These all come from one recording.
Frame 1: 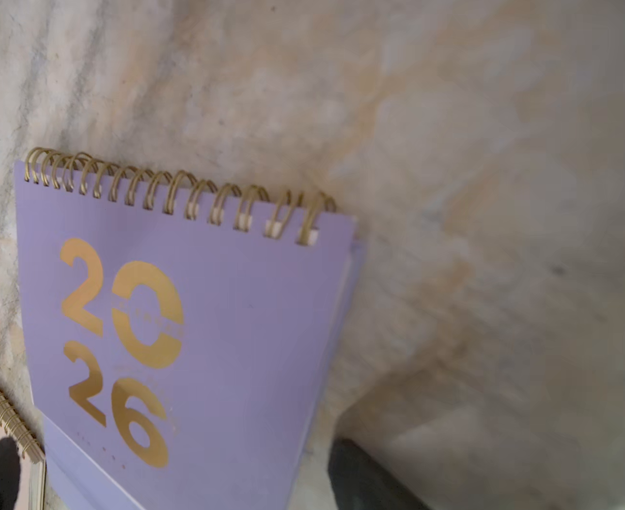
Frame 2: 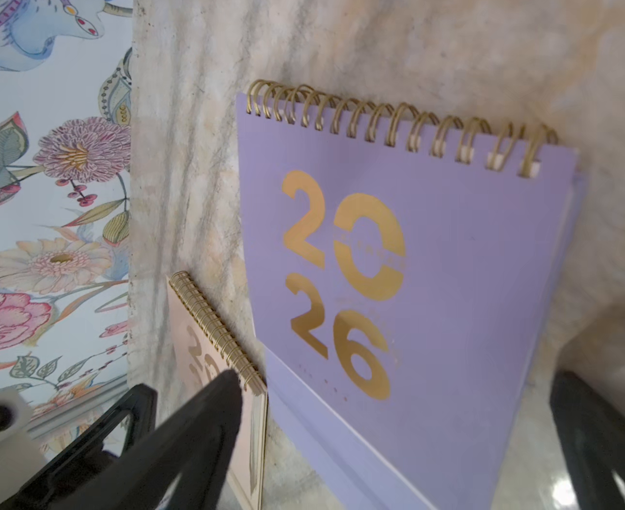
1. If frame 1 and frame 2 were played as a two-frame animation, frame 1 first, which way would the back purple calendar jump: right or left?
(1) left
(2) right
2
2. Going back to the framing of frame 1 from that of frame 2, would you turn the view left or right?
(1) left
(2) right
2
